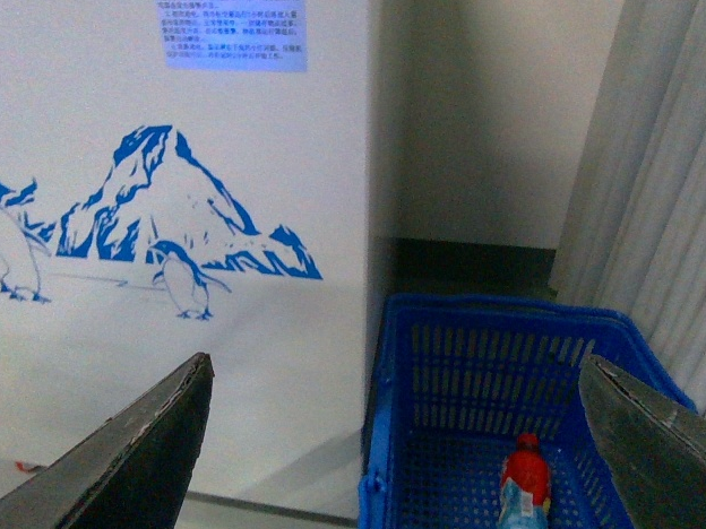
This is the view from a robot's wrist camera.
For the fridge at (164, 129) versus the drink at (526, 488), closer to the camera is the fridge.
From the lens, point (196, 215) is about 0.35m away.
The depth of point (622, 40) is 0.78m.
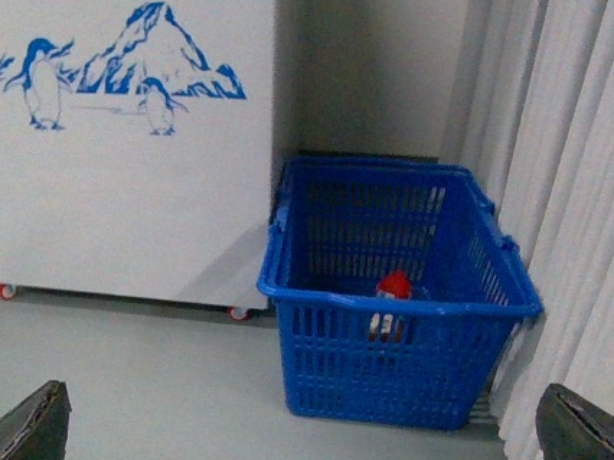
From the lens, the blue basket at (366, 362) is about 0.78m away.
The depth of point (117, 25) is 0.76m.
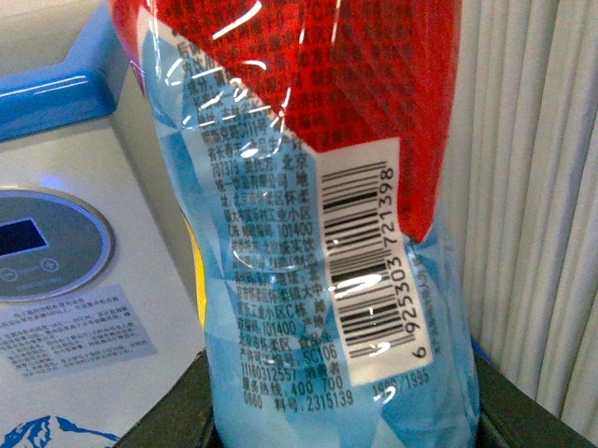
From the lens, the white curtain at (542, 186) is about 0.41m away.
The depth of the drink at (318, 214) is 0.06m.
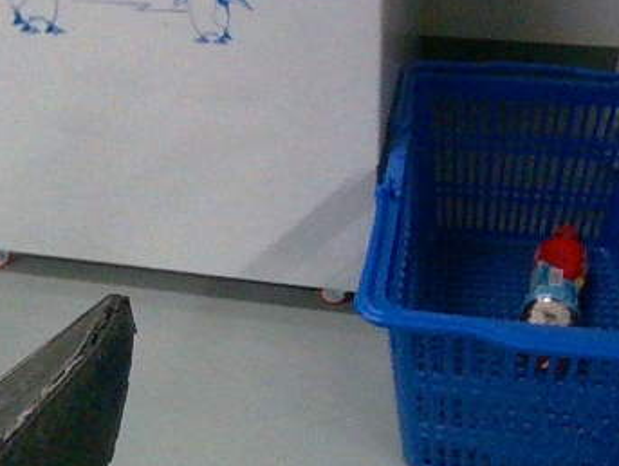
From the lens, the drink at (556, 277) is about 0.81m away.
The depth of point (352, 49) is 0.66m.
